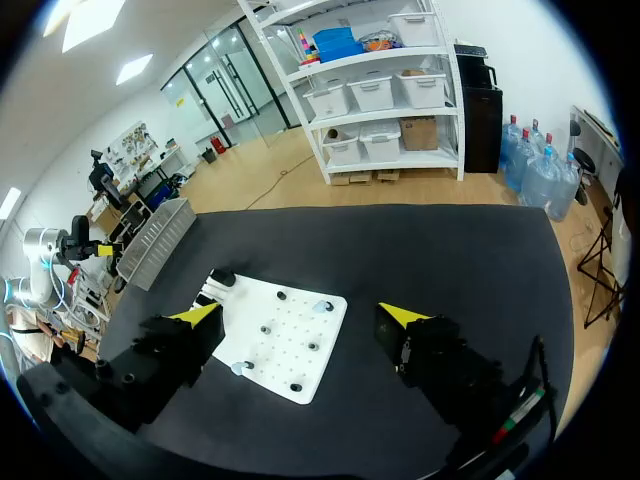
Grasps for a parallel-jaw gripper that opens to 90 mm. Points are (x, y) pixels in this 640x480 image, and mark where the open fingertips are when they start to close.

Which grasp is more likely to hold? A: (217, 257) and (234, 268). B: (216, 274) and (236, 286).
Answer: B

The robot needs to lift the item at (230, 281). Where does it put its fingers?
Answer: [[224, 268], [230, 291]]

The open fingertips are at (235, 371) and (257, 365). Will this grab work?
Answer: Yes

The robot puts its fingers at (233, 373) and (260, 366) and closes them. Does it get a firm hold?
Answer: Yes

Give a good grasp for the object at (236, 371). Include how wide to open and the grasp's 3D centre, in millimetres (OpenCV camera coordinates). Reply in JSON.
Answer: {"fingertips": [[242, 348], [249, 391]], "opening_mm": 69, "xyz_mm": [-87, 193, 247]}

